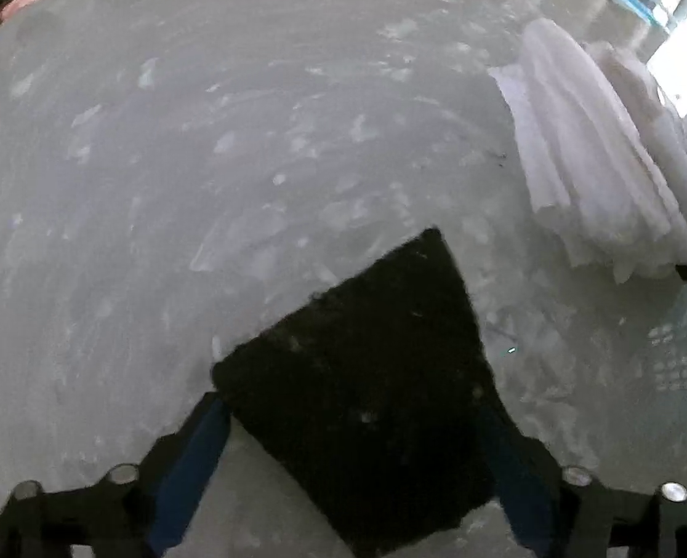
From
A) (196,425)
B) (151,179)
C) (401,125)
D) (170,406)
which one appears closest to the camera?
(196,425)

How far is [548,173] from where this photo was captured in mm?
135

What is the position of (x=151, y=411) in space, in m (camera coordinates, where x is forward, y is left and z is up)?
(0.116, 0.069, -0.047)

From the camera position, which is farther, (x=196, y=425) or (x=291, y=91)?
(x=291, y=91)

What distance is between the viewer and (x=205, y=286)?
0.438 ft

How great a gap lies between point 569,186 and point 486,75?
0.338 feet

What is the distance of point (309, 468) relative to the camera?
110 millimetres

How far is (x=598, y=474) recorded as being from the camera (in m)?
0.12

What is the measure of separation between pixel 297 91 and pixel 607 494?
0.20m

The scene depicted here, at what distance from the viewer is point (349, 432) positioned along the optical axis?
0.11 meters

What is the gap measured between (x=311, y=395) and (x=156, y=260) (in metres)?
0.08

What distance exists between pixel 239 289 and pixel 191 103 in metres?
0.10

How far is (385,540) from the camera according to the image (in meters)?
0.10

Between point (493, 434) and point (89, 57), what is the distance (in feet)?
0.95

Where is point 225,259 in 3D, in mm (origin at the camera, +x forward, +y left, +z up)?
(137, 44, 8)

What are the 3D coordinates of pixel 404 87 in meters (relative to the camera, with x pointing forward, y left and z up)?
(0.177, -0.031, 0.100)

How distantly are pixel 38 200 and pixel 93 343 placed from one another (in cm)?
8.4

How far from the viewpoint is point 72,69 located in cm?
16.6

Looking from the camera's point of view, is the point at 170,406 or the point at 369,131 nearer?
the point at 170,406

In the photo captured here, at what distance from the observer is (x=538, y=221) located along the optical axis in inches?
6.06

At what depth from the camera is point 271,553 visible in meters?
0.10

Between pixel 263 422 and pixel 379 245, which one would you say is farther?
pixel 379 245

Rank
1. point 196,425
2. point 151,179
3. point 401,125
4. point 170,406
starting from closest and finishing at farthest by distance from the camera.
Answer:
point 196,425 < point 170,406 < point 151,179 < point 401,125
